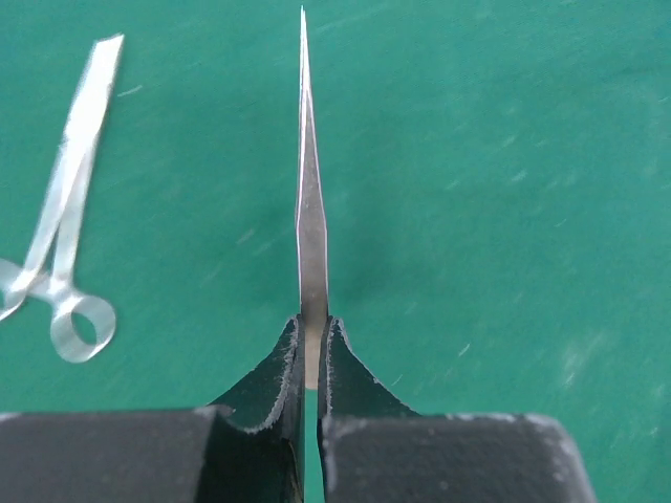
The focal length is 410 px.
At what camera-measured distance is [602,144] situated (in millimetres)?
163

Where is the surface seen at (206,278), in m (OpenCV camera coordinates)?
(-0.061, 0.010, 0.182)

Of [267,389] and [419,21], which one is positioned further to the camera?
[419,21]

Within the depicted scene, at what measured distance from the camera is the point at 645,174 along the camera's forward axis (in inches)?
6.55

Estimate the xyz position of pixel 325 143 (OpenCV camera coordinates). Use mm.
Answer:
(-7, -45, 165)

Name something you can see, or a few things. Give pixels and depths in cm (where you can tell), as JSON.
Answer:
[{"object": "ringed instrument", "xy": [79, 157], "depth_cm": 16.7}, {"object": "slim silver instrument", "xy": [311, 210]}]

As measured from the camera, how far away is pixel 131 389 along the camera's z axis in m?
0.20

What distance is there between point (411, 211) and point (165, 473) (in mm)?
152

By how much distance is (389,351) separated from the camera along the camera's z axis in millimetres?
191

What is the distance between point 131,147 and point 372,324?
0.418 ft

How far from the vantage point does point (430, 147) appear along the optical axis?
16.4 centimetres

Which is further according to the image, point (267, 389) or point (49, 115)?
point (49, 115)

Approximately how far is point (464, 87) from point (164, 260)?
14.5 centimetres

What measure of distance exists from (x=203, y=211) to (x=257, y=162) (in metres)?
0.03

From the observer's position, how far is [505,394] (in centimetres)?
19.7

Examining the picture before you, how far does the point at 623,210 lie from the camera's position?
171mm

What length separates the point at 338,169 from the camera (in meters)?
0.17

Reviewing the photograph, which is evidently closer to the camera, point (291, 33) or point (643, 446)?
point (291, 33)
